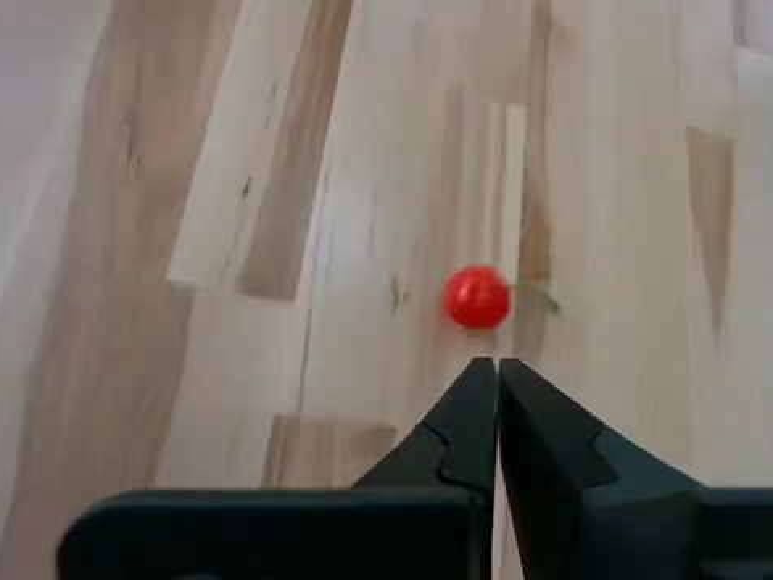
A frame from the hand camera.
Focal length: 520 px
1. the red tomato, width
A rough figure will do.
My estimate is 1 inch.
